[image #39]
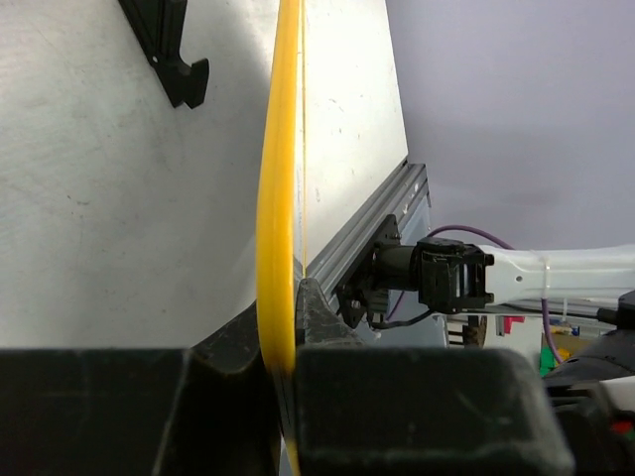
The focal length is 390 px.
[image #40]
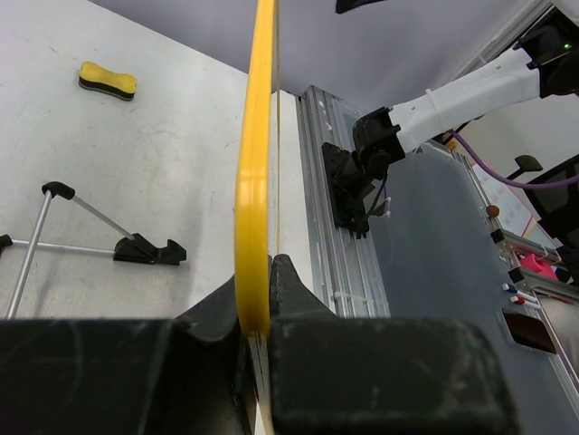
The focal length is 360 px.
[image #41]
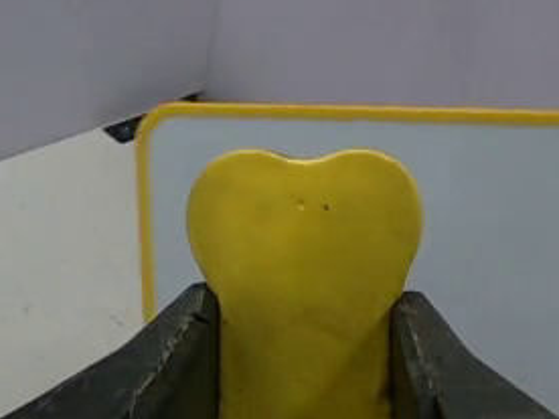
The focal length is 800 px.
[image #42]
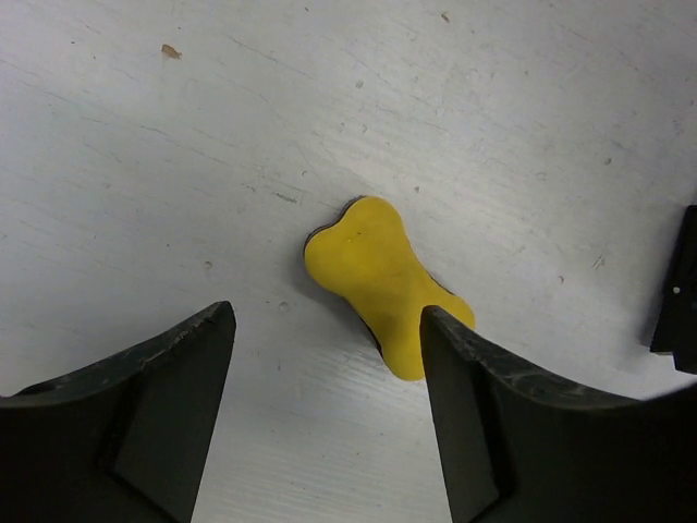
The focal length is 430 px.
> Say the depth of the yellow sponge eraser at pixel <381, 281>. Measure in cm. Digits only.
16.4
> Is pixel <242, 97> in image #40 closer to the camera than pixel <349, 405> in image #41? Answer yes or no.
No.
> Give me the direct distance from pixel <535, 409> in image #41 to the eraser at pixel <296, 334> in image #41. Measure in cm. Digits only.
5.5
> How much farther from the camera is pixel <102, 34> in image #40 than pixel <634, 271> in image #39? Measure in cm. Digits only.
15.2
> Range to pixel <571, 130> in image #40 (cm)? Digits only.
207.1
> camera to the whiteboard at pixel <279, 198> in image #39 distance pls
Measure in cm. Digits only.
6.7
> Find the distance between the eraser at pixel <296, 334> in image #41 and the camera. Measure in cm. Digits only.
13.6
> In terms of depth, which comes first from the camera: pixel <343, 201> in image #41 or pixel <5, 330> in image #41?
pixel <343, 201> in image #41
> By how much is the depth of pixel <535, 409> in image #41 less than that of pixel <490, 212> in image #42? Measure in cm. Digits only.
9.7
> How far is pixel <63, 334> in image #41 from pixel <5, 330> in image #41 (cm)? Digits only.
4.4
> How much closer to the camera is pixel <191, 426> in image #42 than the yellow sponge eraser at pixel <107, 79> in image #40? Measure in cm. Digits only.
38.0
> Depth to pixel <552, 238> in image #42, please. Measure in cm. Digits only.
19.0
